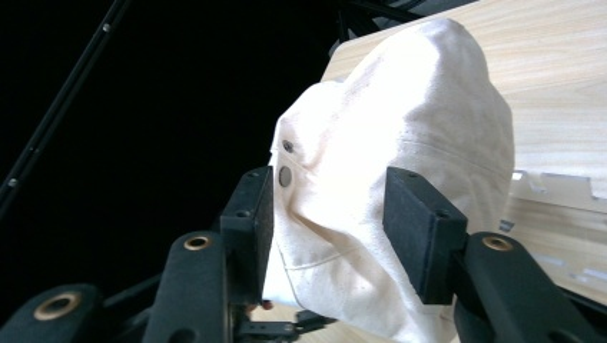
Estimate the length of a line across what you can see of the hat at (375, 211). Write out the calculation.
Actual span ≈ 17.7 cm
Endpoints: (340, 319), (439, 18)
Span in the image = sqrt((439 - 340)^2 + (319 - 18)^2) = 317 px
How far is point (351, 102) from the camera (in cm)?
18.7
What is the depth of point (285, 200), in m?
0.18
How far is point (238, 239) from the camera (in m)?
0.07
